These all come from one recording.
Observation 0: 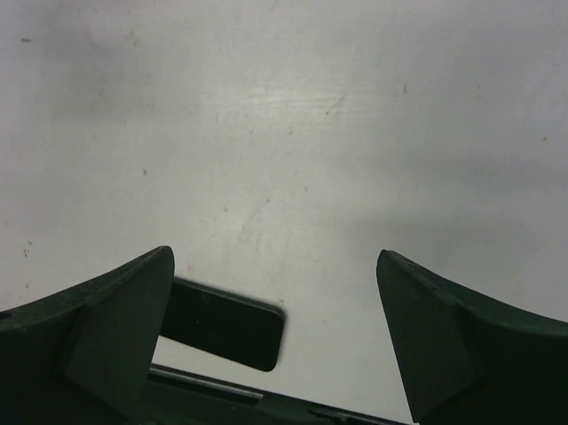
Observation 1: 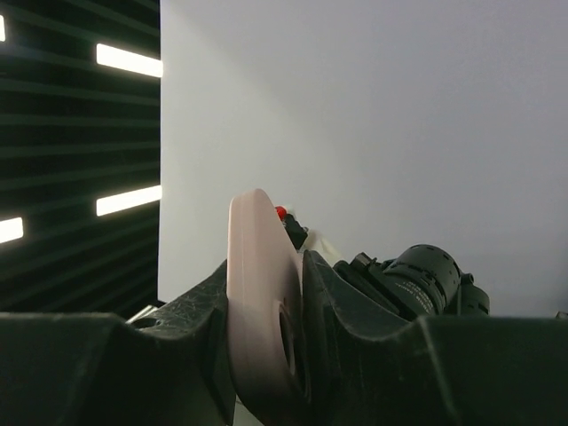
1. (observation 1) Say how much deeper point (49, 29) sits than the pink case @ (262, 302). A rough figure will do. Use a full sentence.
The extra depth of point (49, 29) over the pink case @ (262, 302) is 1778 millimetres.
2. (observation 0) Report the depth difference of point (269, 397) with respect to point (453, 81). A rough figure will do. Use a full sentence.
The extra depth of point (269, 397) over point (453, 81) is 102 millimetres.
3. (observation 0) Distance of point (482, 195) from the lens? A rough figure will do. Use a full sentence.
The range from the camera to point (482, 195) is 281 millimetres.
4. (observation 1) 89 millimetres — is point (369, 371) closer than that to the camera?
Yes.
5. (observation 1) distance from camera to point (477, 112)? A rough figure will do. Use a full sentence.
The camera depth at point (477, 112) is 631 millimetres.
